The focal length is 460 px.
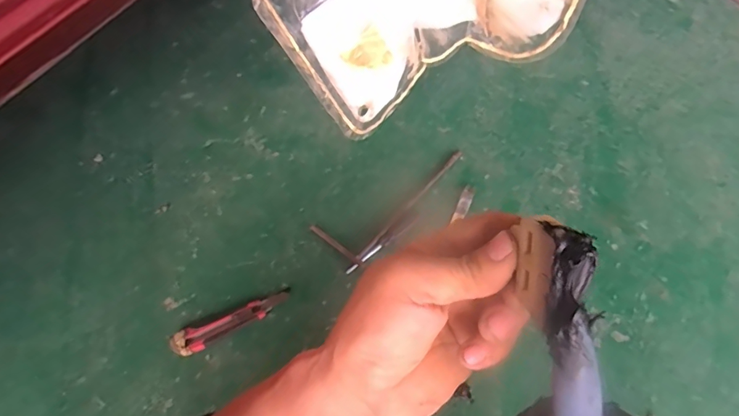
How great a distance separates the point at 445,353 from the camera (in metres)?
0.24

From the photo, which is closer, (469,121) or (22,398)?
(22,398)

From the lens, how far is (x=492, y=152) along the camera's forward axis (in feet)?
2.75

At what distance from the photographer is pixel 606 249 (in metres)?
0.75

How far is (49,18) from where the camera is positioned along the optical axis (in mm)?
505

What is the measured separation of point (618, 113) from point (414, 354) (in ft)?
2.78

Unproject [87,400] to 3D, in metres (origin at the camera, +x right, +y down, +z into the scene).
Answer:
(-0.395, 0.269, 0.640)

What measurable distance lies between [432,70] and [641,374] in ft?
2.15

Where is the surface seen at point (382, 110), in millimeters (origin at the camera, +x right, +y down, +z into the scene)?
(22, -165, 772)

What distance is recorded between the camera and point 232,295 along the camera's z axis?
719 millimetres

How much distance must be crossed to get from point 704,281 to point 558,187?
258 millimetres

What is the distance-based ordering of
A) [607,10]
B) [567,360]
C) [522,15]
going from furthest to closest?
[607,10]
[522,15]
[567,360]

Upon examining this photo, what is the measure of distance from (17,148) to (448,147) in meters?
0.81

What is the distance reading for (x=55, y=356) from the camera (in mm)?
667

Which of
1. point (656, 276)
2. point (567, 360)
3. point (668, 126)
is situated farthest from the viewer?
point (668, 126)

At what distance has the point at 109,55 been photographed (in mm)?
942

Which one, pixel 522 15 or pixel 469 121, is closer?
pixel 522 15

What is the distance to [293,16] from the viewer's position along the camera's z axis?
58.9 cm

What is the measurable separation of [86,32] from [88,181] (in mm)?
337

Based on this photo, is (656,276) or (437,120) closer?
(656,276)

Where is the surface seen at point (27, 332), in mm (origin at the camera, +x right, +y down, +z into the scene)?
(-511, 187, 681)

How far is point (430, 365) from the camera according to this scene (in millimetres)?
232

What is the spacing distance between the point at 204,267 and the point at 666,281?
729 mm
